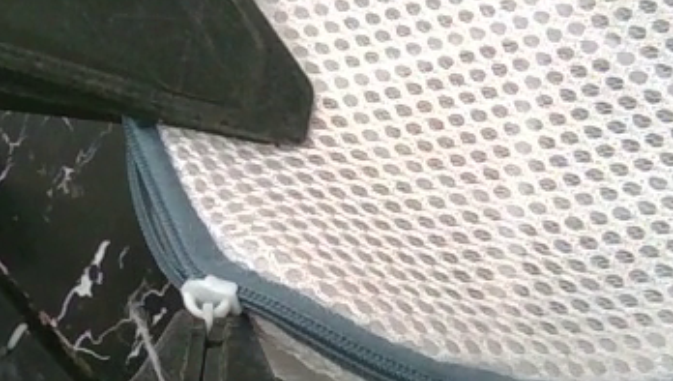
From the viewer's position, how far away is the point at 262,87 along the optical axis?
157 millimetres

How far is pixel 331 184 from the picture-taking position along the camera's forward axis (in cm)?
15.1

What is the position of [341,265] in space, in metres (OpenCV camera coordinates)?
(0.000, 0.013, 0.144)

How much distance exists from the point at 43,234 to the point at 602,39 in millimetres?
281

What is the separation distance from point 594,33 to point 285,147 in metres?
0.06

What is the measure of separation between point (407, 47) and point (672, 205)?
5.4cm

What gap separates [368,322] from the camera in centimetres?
14.0

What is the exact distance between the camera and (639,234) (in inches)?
5.61

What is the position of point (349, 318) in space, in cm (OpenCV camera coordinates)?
(0.2, 2.1, 14.0)

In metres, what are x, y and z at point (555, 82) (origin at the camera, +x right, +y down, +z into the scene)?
(0.038, -0.019, 0.152)

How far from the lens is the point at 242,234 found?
146mm

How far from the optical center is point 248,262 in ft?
0.47

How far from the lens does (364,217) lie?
0.486 ft

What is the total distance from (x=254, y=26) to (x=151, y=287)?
197 millimetres

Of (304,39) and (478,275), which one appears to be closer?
(478,275)

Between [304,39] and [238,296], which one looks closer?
[238,296]

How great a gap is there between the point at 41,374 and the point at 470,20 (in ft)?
0.87

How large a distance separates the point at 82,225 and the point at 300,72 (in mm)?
225

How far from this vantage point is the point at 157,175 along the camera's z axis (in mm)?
152

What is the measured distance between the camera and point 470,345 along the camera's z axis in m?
0.14
